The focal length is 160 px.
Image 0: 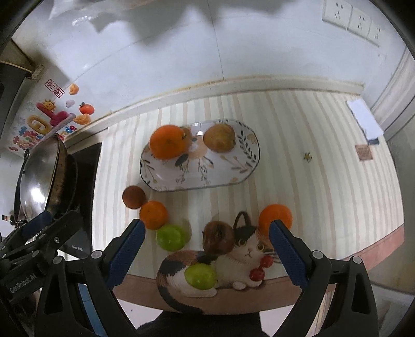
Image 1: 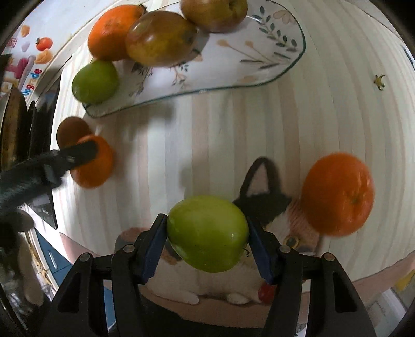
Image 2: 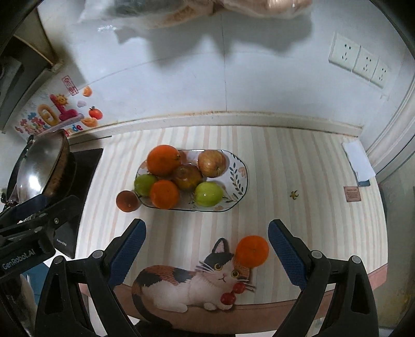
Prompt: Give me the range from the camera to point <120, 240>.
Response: 7.9 cm.

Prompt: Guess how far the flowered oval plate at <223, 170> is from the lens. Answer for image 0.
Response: 34.4 cm.

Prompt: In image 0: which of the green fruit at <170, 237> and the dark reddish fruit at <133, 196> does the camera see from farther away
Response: The dark reddish fruit.

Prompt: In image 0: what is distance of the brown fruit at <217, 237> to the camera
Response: 25.5 cm.

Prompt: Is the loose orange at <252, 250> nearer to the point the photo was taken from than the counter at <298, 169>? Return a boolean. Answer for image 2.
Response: True

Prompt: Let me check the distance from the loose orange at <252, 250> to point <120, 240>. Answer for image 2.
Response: 24.9 cm.

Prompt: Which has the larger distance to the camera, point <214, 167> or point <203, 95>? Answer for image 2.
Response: Point <203, 95>.

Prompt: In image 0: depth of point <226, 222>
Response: 31.7 cm.

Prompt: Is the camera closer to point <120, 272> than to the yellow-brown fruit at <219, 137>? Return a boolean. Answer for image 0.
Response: True

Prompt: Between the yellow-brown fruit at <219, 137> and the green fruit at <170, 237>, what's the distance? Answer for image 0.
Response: 21.6 cm.

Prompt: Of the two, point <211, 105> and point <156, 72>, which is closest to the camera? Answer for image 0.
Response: Point <156, 72>.

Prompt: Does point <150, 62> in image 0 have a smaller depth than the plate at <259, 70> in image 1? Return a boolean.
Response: False

